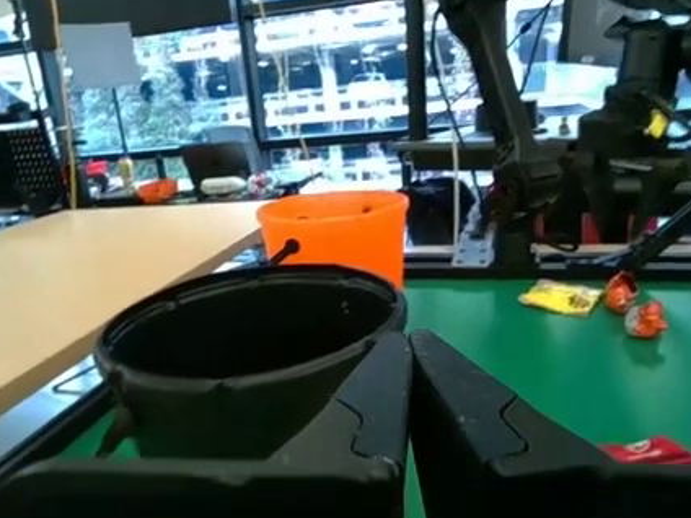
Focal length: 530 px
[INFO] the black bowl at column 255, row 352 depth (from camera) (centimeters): 39
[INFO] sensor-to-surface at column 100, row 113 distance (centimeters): 362
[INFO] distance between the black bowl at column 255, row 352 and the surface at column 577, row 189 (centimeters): 54
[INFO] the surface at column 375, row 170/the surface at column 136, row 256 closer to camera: surface at column 136, row 256
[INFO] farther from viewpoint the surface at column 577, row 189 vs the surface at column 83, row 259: surface at column 83, row 259
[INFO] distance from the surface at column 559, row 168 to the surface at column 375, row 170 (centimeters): 285
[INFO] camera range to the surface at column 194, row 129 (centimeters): 358
